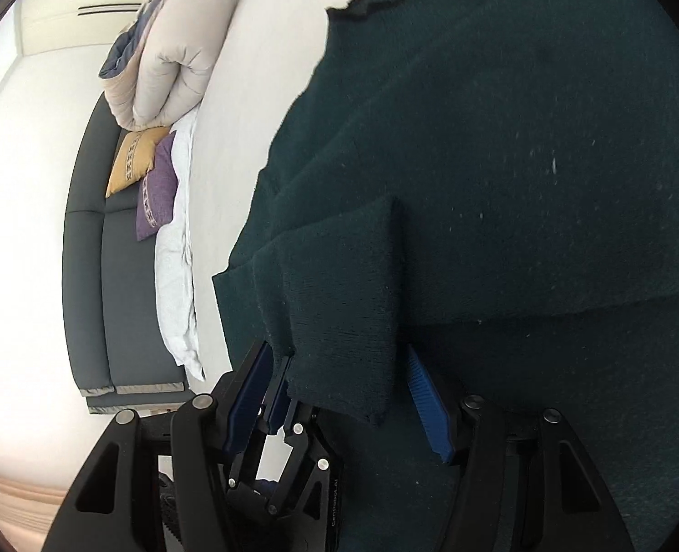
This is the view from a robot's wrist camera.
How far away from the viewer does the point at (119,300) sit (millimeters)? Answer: roughly 1039 millimeters
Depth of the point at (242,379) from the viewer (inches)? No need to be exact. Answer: roughly 4 inches
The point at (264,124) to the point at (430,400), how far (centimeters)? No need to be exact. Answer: roughly 37 centimeters
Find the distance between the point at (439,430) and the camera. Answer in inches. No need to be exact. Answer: roughly 3 inches
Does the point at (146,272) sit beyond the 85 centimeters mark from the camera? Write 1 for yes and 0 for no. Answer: 1
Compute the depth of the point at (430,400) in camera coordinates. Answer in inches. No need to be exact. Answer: roughly 3 inches
